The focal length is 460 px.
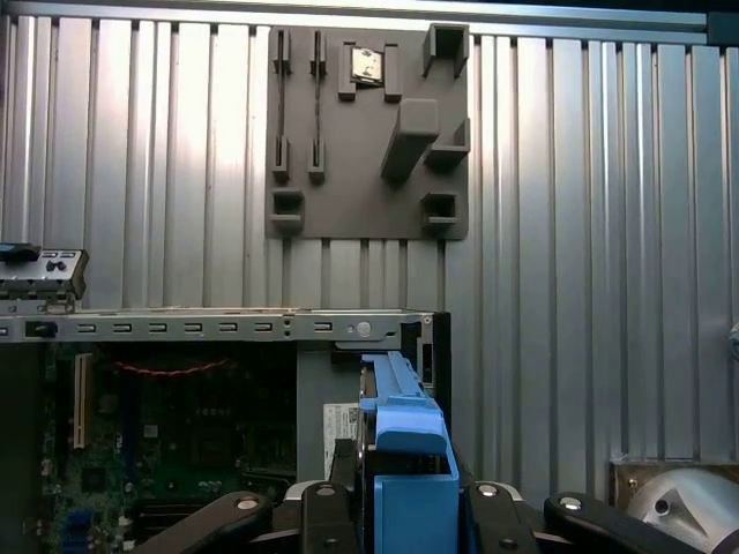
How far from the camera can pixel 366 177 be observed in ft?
1.53

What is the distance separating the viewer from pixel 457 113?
1.553 feet

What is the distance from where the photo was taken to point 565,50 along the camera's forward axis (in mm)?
491

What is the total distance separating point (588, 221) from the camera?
483 millimetres

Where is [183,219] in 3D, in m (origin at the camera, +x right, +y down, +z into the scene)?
(-0.188, -0.064, 0.459)

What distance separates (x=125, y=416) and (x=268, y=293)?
177 mm

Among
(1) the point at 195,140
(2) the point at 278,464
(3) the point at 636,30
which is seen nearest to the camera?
(2) the point at 278,464

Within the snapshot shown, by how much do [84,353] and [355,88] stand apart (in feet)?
1.21

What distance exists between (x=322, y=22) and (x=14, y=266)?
1.198ft

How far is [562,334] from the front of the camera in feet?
1.56

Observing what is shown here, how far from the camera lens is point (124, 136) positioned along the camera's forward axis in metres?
0.46

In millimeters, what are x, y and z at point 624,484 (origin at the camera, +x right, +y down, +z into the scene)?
(263, 208, 467)

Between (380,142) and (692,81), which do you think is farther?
(692,81)

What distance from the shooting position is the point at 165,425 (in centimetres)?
43.2

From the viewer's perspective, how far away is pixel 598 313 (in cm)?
47.9

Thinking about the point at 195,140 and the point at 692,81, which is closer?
the point at 195,140

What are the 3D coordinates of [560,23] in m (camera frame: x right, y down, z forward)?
(0.208, -0.283, 0.491)

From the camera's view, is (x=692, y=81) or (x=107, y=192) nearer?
(x=107, y=192)

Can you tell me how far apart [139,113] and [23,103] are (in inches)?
4.44

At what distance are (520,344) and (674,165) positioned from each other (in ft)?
0.86

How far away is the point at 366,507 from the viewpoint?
0.12 meters

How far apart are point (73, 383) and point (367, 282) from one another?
295 millimetres

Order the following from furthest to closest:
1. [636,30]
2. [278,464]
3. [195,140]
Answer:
[636,30]
[195,140]
[278,464]
